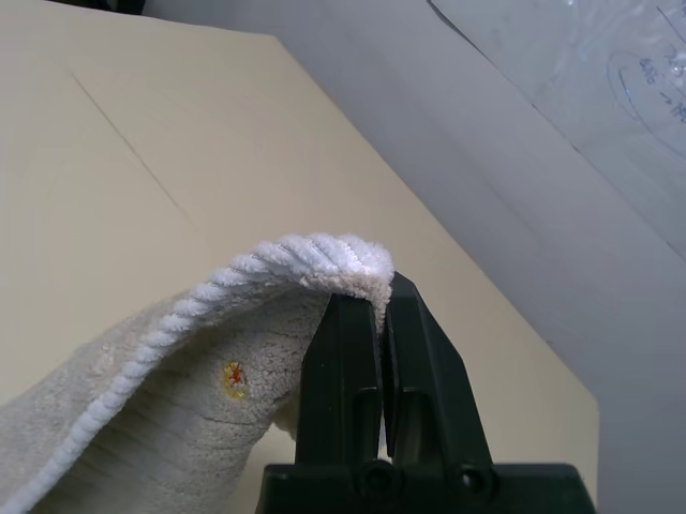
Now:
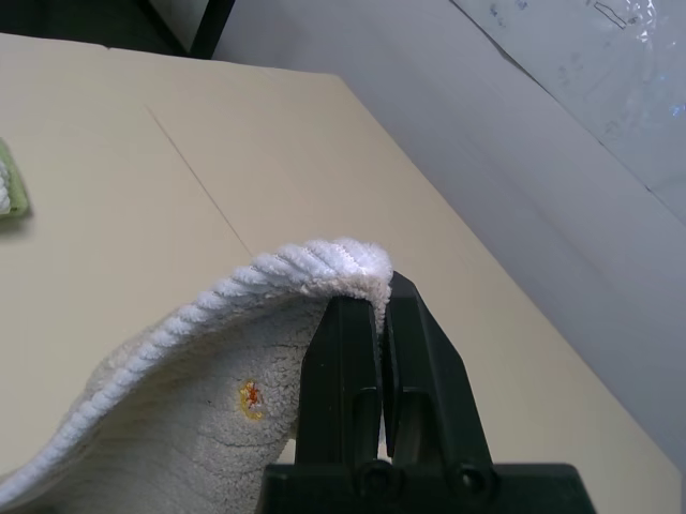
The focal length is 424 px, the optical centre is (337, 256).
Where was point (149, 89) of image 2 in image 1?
[67, 44]
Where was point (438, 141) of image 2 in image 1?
[381, 105]
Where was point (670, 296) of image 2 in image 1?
[594, 248]
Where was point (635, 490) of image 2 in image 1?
[559, 422]
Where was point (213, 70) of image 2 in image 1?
[141, 26]
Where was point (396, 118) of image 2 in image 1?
[338, 81]
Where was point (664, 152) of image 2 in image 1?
[588, 113]
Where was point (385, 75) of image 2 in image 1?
[326, 36]
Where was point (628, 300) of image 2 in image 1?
[559, 254]
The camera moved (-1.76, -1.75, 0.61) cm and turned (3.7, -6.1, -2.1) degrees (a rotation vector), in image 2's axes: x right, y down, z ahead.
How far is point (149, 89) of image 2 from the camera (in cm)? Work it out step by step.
In image 1: (67, 44)
Lens distortion: small
Corrected for the turn = (67, 44) rotated by (-3.7, 6.1, 2.1) degrees = (140, 80)
Parallax in x = 140 − 149 = -9 px, too small to triangulate
Depth ≈ 61.6 cm
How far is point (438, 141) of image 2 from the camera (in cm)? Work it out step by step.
In image 1: (381, 105)
Lens distortion: small
Corrected for the turn = (381, 105) rotated by (-3.7, 6.1, 2.1) degrees = (431, 135)
Parallax in x = 431 − 438 = -7 px, too small to triangulate
Depth ≈ 106.7 cm
